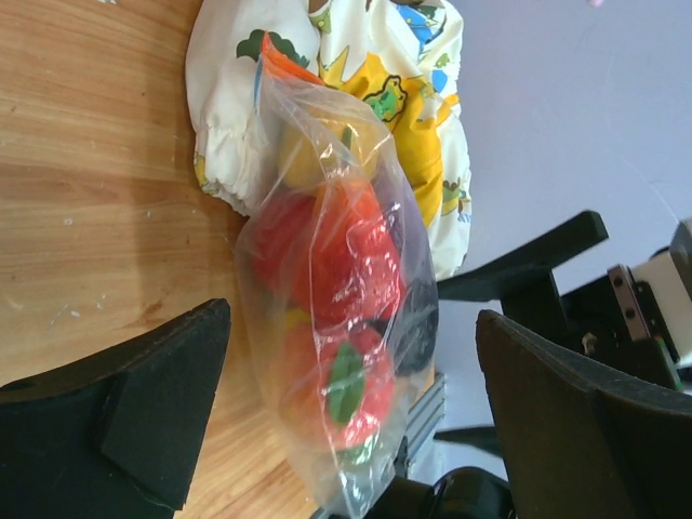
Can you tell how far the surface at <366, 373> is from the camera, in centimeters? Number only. 20.6
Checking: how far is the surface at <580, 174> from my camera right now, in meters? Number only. 0.627
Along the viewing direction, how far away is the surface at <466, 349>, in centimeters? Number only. 73.3
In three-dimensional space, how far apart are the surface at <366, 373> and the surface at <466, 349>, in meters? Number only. 0.568
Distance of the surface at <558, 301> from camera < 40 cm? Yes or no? Yes.
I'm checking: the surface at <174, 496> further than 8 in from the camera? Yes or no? No.
